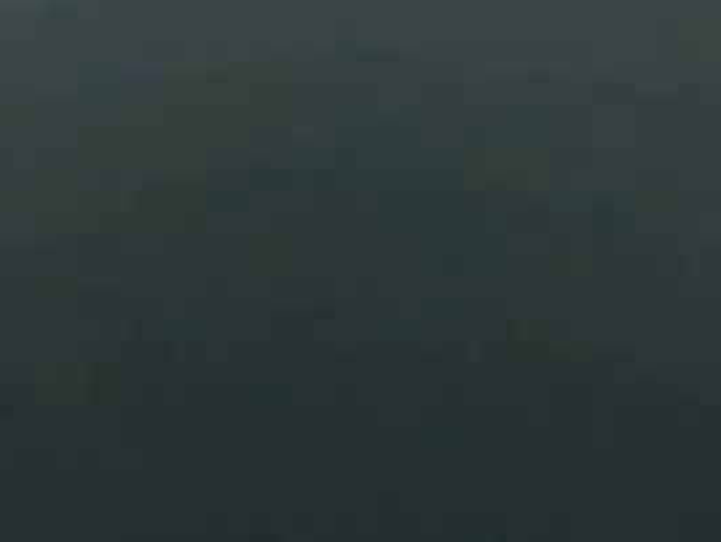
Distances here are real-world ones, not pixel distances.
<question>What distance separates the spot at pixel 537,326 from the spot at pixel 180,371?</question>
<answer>2.9 in</answer>
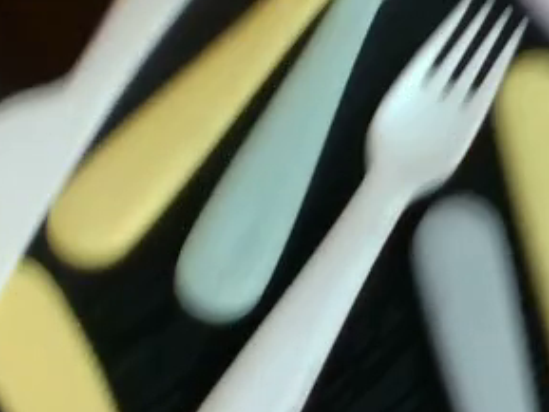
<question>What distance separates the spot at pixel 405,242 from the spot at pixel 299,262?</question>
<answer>1.1 in</answer>
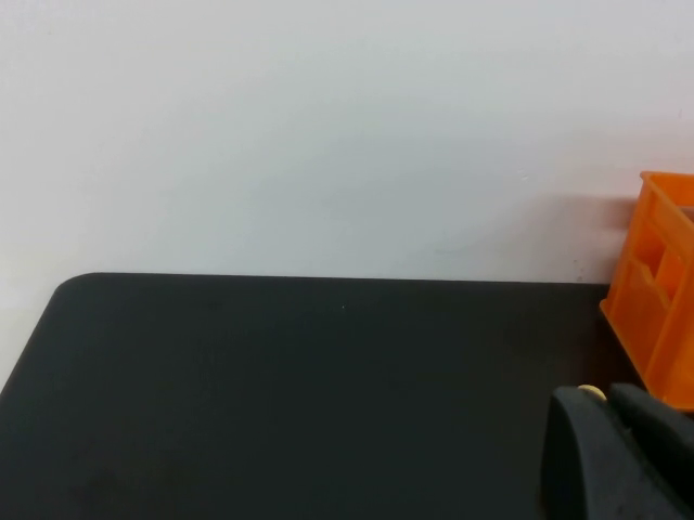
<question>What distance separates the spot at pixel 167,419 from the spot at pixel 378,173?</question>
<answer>10.5 in</answer>
